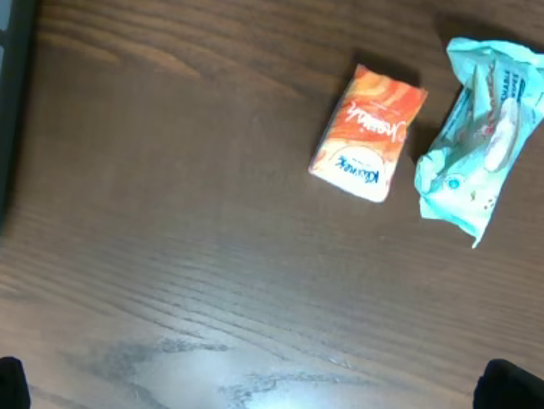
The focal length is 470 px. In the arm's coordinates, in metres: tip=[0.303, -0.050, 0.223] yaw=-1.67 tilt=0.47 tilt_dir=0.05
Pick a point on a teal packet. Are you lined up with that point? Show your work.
Teal packet: at (513, 77)
Where the gripper would land: (271, 270)
Offset right in the image ≈ 0.139 m
Offset up in the image ≈ 0.120 m
Image right, in the arm's axes = (cos(yaw), sin(yaw)) = (cos(-1.67), sin(-1.67)) = (-0.099, -0.995)
Image up, in the arm's axes = (-sin(yaw), cos(yaw)) = (0.995, -0.099)
Move = offset right × image right + offset up × image up = 0.139 × (-0.099, -0.995) + 0.120 × (0.995, -0.099) = (0.106, -0.150) m
New position = tip + move = (0.303, -0.050) + (0.106, -0.150) = (0.409, -0.200) m
Distance to move = √(0.106² + (-0.150)²) = 0.184 m
Lined up (within 0.02 m)? 0.184 ≥ 0.02, so no
